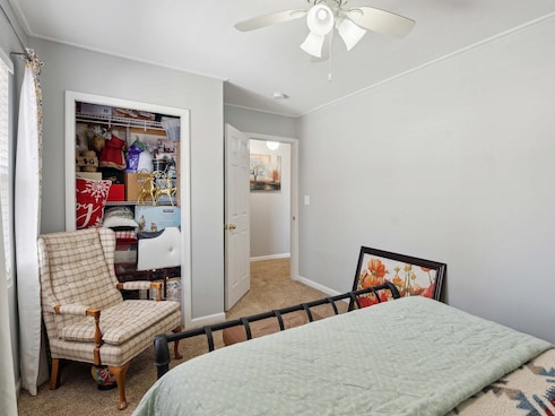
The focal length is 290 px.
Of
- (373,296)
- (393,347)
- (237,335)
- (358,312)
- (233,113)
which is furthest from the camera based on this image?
(233,113)

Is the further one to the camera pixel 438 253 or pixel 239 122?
pixel 239 122

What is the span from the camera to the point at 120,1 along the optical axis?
1.83 meters

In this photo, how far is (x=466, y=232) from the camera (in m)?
2.34

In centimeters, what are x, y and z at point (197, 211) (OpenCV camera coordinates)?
(-79, 3, 294)

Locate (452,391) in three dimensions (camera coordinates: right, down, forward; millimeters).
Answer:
(578, 602, 942)

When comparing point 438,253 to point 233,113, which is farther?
point 233,113

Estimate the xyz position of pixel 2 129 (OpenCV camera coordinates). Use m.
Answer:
(-1.66, -0.48, 1.85)

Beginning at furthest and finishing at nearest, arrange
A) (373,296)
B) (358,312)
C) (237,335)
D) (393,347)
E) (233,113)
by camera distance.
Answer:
1. (233,113)
2. (373,296)
3. (237,335)
4. (358,312)
5. (393,347)

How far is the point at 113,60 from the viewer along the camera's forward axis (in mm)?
2550

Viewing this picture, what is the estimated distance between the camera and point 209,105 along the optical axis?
2.95 metres

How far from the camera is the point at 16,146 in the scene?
203 cm

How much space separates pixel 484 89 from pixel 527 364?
1958mm

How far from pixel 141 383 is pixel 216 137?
2.16 meters

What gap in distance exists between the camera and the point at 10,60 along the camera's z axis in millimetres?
1928

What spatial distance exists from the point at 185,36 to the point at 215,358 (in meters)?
2.19

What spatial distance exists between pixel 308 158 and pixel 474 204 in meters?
2.29

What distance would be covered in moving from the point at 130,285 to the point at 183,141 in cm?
136

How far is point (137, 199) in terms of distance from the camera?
293 cm

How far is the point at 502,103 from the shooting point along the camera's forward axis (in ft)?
6.78

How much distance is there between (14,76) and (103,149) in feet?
2.83

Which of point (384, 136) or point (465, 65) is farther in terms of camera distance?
point (384, 136)

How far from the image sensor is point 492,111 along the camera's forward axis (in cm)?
213
